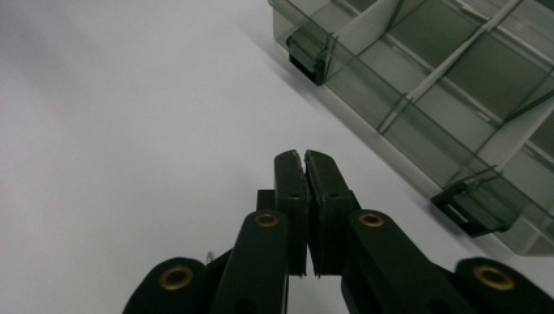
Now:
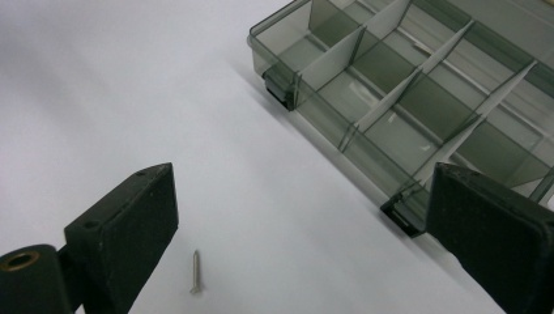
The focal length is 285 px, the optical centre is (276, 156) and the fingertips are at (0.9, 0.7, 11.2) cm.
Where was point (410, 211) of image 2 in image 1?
[477, 204]
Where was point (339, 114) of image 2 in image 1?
[386, 83]
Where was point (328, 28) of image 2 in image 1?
out of view
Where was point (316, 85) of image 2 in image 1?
[354, 50]
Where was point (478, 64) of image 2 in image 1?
[544, 29]
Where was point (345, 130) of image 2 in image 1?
[392, 104]
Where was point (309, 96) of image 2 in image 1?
[346, 62]
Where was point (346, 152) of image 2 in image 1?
[388, 134]
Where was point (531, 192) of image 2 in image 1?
out of view
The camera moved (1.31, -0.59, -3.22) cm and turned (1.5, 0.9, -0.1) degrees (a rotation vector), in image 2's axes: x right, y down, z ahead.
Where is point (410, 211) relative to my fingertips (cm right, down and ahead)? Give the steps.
Same point in image 1: (477, 204)
Lens distortion: small
Without the rotation = (477, 204) rotated by (-1.5, -0.9, 0.1) degrees = (471, 211)
Shift in x = 471 - 410 = 61 px
Pixels from centre = 471 - 276 = 195 px
Depth = (focal length * move right - pixels from centre * move ahead) / shift = (285 * 1.31 - 195 * (-3.22)) / 61 = (373.35 - (-627.9)) / 61 = 1001.25 / 61 = 16.4 cm
Right of the camera = (x - centre x) * depth / focal length = (410 - 276) * 16.4 / 285 = 7.7 cm
Down from the camera = (y - centre y) * depth / focal length = (211 - 156) * 16.4 / 285 = 3.2 cm
From the fingertips = (right, down, depth) - fingertips = (7.7, 3.2, 16.4) - (0.9, 0.7, 11.2) = (6.8, 2.5, 5.2) cm
Between the fingers? no
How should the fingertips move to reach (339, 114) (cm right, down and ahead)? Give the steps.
Same point in image 1: (386, 83)
Lens distortion: small
Without the rotation = (386, 83) rotated by (-1.5, -0.9, 0.1) degrees = (380, 91)
Shift in x = 380 - 339 = 41 px
Pixels from centre = 380 - 276 = 104 px
Depth = (focal length * move right - pixels from centre * move ahead) / shift = (285 * 1.31 - 104 * (-3.22)) / 41 = (373.35 - (-334.88)) / 41 = 708.23 / 41 = 17.3 cm
Right of the camera = (x - centre x) * depth / focal length = (339 - 276) * 17.3 / 285 = 3.8 cm
Down from the camera = (y - centre y) * depth / focal length = (114 - 156) * 17.3 / 285 = -2.5 cm
From the fingertips = (right, down, depth) - fingertips = (3.8, -2.5, 17.3) - (0.9, 0.7, 11.2) = (2.9, -3.2, 6.1) cm
Between the fingers? no
